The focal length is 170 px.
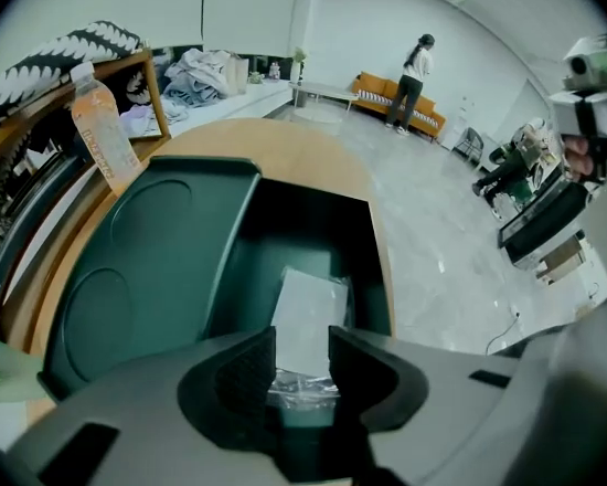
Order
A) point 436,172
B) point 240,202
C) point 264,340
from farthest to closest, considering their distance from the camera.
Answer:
point 436,172
point 240,202
point 264,340

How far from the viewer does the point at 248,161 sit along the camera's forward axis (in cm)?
15.7

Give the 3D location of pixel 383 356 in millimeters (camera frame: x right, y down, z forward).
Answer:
(36, 51, 61)

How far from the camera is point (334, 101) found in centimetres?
271.7

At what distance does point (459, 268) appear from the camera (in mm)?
823

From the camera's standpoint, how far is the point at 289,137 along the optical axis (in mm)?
379

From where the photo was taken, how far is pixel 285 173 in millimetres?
289

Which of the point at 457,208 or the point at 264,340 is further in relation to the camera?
the point at 457,208

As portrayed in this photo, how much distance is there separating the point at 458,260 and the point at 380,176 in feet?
2.856

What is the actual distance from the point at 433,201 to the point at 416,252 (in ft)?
2.347

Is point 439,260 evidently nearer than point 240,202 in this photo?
No

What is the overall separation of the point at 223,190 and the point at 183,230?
2.09 inches

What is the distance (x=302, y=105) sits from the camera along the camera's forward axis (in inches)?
79.26

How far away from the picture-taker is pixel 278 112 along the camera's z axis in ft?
5.661

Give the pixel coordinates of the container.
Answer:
(139,297)

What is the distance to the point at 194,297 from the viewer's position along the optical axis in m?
0.093

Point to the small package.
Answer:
(308, 315)

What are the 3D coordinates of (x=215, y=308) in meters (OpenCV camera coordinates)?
(-0.056, 0.042, 0.095)

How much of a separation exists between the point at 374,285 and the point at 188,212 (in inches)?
6.91
